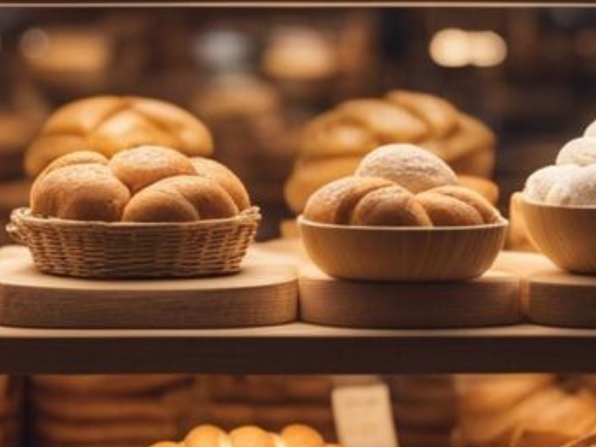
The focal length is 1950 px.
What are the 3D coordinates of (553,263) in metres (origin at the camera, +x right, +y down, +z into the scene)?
(0.40, 0.06, 3.10)

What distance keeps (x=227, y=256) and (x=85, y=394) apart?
1.74ft

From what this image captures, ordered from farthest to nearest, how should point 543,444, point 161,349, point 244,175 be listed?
point 244,175
point 543,444
point 161,349

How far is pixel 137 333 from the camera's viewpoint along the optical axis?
9.44 ft

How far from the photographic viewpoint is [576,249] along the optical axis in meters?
3.02

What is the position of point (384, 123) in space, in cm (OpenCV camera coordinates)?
(15, -18, 348)

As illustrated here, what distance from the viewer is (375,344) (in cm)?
291

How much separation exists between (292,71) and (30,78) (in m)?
0.70

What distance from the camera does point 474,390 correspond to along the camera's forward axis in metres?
3.58

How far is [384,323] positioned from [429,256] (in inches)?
4.9

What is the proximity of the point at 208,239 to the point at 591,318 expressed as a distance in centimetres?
58

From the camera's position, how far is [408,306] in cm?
294

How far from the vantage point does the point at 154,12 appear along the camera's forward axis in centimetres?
513

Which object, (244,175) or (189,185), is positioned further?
(244,175)

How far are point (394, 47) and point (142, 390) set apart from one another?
198 centimetres

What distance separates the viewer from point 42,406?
3.44 m

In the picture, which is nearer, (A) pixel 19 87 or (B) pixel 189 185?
(B) pixel 189 185

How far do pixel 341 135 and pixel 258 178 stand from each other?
4.66 ft

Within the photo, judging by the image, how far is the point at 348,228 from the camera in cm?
291

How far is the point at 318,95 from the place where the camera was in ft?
16.9

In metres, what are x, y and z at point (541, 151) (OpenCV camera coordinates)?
(0.68, -0.20, 5.55)

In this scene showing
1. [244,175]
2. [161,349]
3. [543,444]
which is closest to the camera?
[161,349]
